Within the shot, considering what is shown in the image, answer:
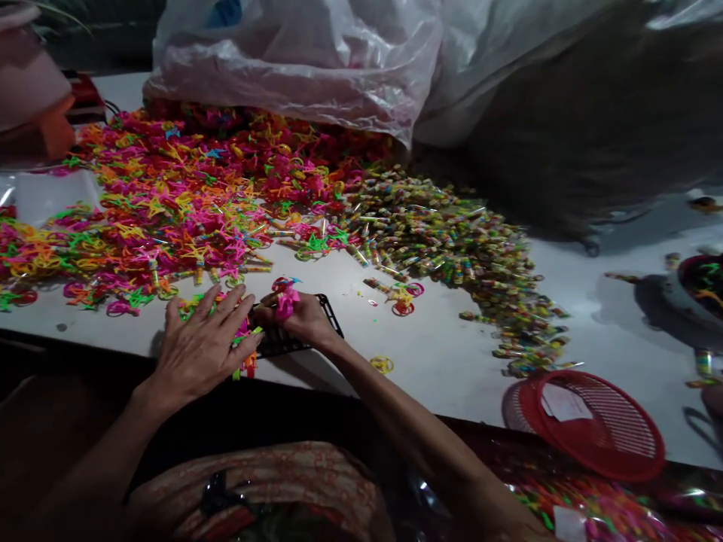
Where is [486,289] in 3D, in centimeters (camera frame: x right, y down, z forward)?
(19.9, 4.4, 50.8)

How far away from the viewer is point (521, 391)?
434mm

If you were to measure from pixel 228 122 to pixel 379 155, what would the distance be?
1.127 ft

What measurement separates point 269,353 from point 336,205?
0.383 metres

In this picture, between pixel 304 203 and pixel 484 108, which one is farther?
pixel 484 108

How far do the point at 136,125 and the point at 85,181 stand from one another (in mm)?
228

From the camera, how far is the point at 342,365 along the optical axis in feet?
0.929

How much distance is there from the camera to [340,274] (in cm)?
44.6

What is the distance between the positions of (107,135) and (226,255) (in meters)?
0.542

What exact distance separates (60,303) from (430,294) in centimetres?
61.4

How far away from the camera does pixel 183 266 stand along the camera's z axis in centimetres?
33.4

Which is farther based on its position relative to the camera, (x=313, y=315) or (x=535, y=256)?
(x=535, y=256)

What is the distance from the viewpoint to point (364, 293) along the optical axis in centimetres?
43.6

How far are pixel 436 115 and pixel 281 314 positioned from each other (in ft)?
2.124

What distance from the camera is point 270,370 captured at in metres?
0.314

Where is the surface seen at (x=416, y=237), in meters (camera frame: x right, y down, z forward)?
(0.091, -0.080, 0.503)

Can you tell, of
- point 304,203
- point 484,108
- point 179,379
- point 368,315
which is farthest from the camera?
point 484,108

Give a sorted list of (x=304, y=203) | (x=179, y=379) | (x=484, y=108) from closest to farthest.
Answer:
(x=179, y=379)
(x=304, y=203)
(x=484, y=108)

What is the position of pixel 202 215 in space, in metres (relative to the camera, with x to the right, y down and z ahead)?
(-0.262, -0.125, 0.345)

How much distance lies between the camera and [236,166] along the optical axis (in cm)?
43.7

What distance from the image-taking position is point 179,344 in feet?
0.638

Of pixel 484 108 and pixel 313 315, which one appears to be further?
pixel 484 108

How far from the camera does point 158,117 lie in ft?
1.459
